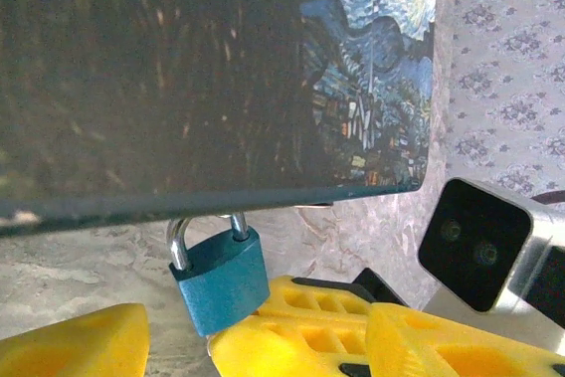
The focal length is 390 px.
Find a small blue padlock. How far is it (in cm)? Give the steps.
Location: (220, 280)
Opposite edges: (176, 281), (264, 264)
Apparent size = √((264 − 176)² + (281 − 264)²) = 90 px
Real size ≈ 2.5 cm
Distance = focal length × real size / apparent size = 390 × 2.5 / 90 = 10.8 cm
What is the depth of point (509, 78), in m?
0.64
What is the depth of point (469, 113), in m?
0.67
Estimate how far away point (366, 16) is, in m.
0.09
